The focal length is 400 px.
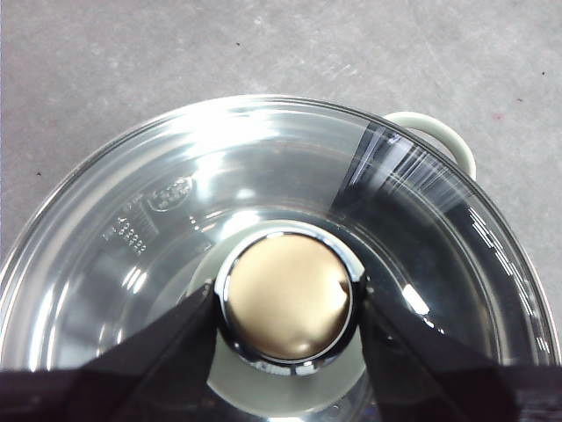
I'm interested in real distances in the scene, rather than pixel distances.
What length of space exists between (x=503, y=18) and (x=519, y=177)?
0.21 meters

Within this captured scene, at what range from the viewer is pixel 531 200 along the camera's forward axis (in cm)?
37.5

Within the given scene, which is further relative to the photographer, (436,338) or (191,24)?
(191,24)

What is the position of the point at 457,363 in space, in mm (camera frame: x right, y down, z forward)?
(34, 30, 80)

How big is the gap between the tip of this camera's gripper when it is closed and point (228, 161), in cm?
9.8

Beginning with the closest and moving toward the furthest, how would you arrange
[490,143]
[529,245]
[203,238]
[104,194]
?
[104,194] → [203,238] → [529,245] → [490,143]

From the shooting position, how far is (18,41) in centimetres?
40.8

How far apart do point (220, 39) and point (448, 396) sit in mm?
423

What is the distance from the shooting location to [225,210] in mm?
219

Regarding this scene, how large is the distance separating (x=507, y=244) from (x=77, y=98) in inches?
14.96

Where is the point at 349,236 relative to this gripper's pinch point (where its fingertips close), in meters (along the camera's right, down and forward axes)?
(0.035, -0.013, 0.091)

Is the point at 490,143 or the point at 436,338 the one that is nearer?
the point at 436,338

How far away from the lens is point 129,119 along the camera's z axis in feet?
1.23

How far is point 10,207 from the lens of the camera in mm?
340

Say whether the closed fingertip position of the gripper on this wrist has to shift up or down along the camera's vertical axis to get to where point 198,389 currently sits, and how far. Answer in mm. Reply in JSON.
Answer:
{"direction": "down", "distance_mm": 20}

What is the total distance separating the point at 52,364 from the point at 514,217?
0.37 meters

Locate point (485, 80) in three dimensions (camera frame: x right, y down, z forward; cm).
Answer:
(21.1, -14.0, 42.9)

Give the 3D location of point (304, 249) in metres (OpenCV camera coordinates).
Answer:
(0.005, 0.011, 0.118)

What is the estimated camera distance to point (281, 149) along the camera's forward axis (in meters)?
0.21

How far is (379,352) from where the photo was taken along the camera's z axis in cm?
10.2

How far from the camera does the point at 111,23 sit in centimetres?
41.9

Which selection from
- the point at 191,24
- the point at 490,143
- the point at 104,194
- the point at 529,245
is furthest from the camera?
the point at 191,24

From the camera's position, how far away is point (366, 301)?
4.41 inches

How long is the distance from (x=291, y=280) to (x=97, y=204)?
0.12 metres

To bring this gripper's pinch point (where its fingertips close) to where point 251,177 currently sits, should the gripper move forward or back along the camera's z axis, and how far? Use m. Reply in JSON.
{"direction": "forward", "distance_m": 0.083}

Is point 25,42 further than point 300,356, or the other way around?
point 25,42
